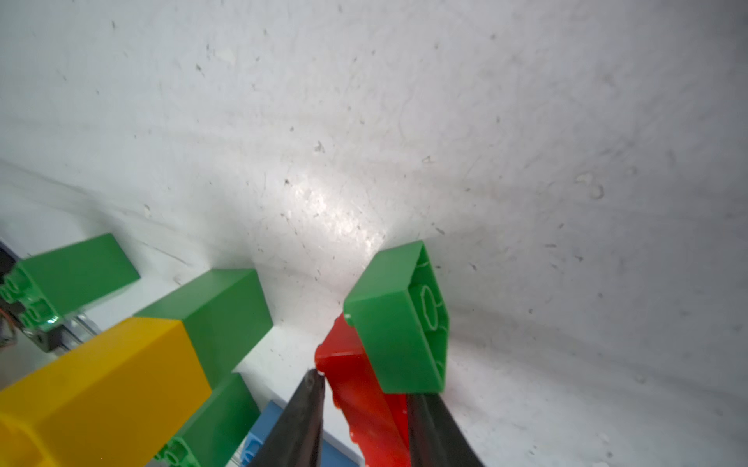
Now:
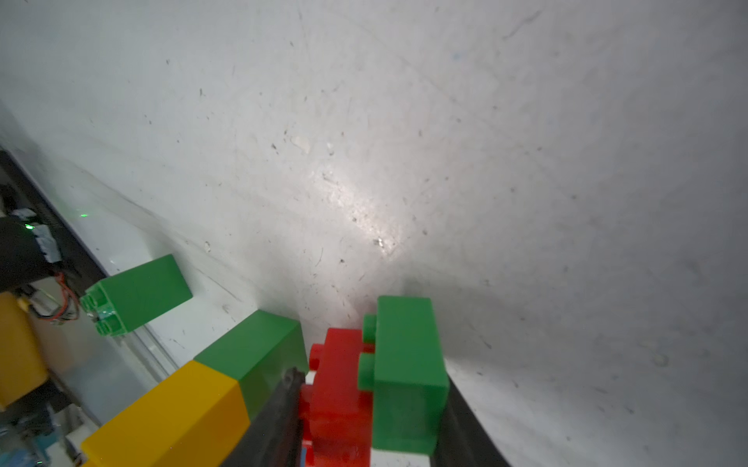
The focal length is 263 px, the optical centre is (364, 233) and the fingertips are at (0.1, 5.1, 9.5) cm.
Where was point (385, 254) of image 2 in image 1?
[328, 160]
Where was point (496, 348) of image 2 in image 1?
[449, 232]
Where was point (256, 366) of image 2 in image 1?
[204, 306]
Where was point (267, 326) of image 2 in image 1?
[219, 278]
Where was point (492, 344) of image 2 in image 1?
[444, 229]
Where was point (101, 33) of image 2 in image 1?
out of view
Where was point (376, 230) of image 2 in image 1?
[315, 134]
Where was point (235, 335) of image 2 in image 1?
[182, 290]
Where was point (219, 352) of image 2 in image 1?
[161, 305]
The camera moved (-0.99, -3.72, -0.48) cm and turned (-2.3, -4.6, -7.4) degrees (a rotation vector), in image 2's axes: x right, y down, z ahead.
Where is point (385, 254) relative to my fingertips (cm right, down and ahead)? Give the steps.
Same point in image 1: (328, 160)
Lens distortion: small
Corrected for the turn = (328, 160) rotated by (2.3, 4.6, 7.4) degrees = (359, 146)
Disparity in y = 146 − 254 = -108 px
Pixels from centre = 146 − 233 = -87 px
Depth = (focal length × move down − pixels from centre × move ahead) / disparity = (263 × (-3.72) − (-87) × (-0.48)) / (-108) = (-978.36 − 41.76) / (-108) = -1020.12 / (-108) = 9.4 cm
Right of the camera = (x − centre x) × depth / focal length = (385 − 364) × 9.4 / 263 = 0.8 cm
Down from the camera = (y − centre y) × depth / focal length = (254 − 233) × 9.4 / 263 = 0.8 cm
From the fingertips = (right, down, depth) − fingertips = (0.8, 0.8, 9.4) − (0.1, 5.1, 9.5) = (0.7, -4.3, -0.1) cm
Would closing now pinch that exact spot? no
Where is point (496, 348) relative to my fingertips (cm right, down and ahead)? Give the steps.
Same point in image 1: (449, 232)
Lens distortion: small
Corrected for the turn = (449, 232) rotated by (2.3, 4.6, 7.4) degrees = (473, 234)
Disparity in y = 234 − 348 = -114 px
Pixels from centre = 234 − 233 = 1 px
Depth = (focal length × move down − pixels from centre × move ahead) / disparity = (263 × (-3.72) − 1 × (-0.48)) / (-114) = (-978.36 − (-0.48)) / (-114) = -977.88 / (-114) = 8.6 cm
Right of the camera ≈ 4.3 cm
Down from the camera ≈ 3.5 cm
From the fingertips = (right, down, depth) − fingertips = (4.3, 3.5, 8.6) − (0.1, 5.1, 9.5) = (4.2, -1.6, -0.9) cm
Would closing now pinch that exact spot? no
